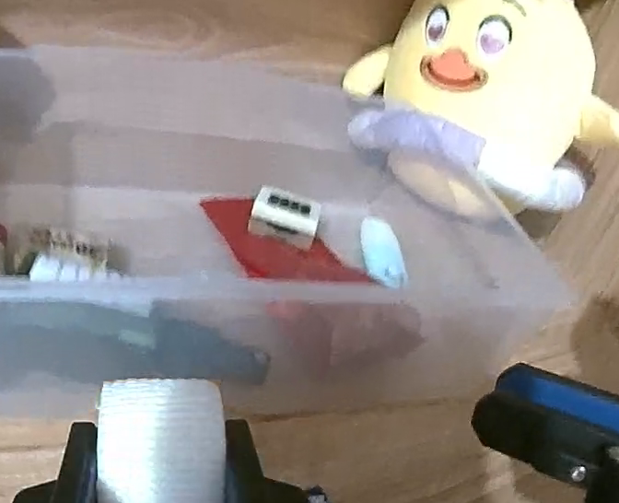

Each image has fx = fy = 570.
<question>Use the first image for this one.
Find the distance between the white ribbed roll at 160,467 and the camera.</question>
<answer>3.8 inches</answer>
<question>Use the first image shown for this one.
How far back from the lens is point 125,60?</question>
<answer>9.9 inches</answer>
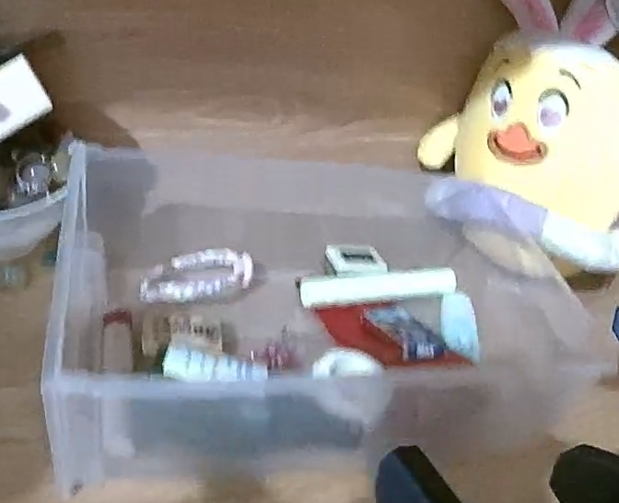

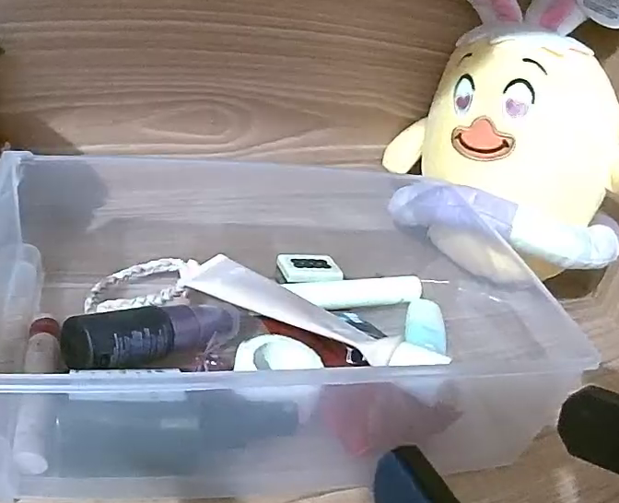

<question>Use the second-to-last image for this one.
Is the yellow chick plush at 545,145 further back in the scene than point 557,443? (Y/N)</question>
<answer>Y</answer>
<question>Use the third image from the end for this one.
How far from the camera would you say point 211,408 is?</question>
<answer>4.3 inches</answer>
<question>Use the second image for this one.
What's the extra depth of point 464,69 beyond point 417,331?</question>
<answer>5.9 inches</answer>
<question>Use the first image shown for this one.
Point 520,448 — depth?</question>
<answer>6.0 inches</answer>
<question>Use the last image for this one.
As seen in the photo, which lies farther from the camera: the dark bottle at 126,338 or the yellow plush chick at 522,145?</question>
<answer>The yellow plush chick</answer>
